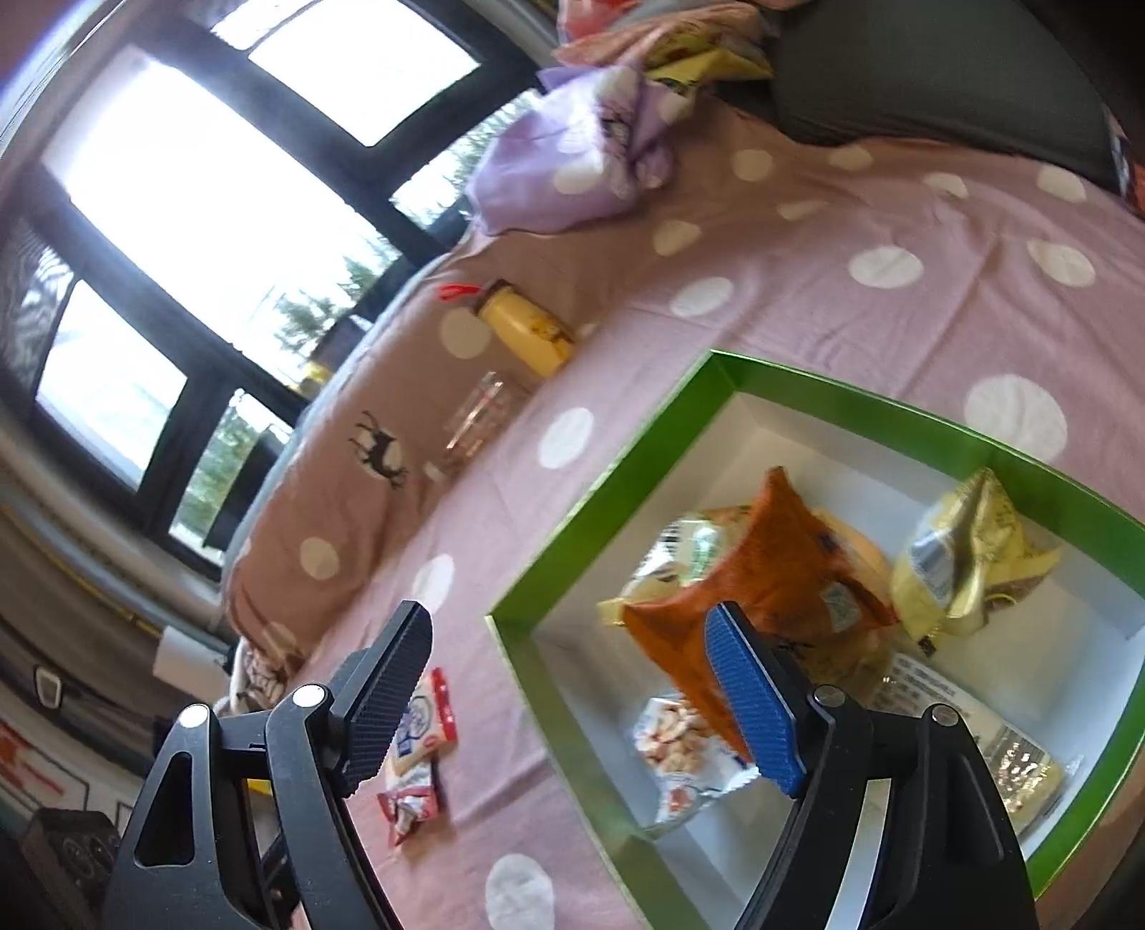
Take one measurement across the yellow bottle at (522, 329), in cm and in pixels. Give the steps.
Physical size ≈ 6.5 cm
Opposite edges: (507, 347), (542, 308)
Apparent size = √((542 - 507)² + (347 - 308)²) = 52 px
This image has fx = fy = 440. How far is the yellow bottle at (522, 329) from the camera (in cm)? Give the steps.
Distance from the camera = focal length × physical size / apparent size = 440 × 6.5 / 52 = 55.0 cm
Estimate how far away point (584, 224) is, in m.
0.495
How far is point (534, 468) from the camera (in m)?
0.433
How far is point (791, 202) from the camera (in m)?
0.403
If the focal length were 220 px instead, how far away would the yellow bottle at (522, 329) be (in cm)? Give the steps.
Distance from the camera = focal length × physical size / apparent size = 220 × 6.5 / 52 = 27.5 cm
